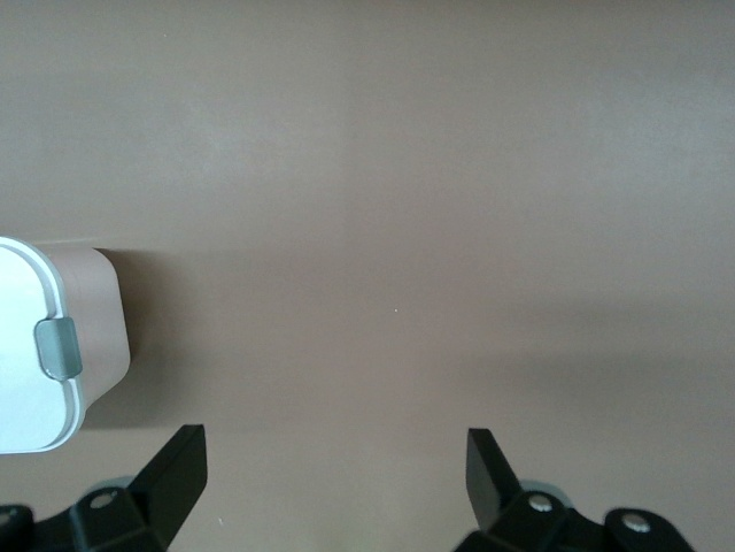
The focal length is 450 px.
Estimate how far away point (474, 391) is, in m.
0.594
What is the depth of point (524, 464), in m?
0.605
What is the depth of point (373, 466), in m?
0.621
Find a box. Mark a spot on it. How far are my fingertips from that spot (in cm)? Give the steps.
Where the fingertips would meet: at (341, 439), depth: about 16.4 cm
Box: at (47, 358), depth: about 45.4 cm
Forward = object depth - fingertip depth = 45.4 - 16.4 = 29.0 cm
Right of the fingertips: about -32.3 cm
Down from the fingertips: about 2.3 cm
Total distance = sqrt(forward^2 + right^2 + down^2) = sqrt(29.0^2 + (-32.3)^2 + 2.3^2) = 43.5 cm
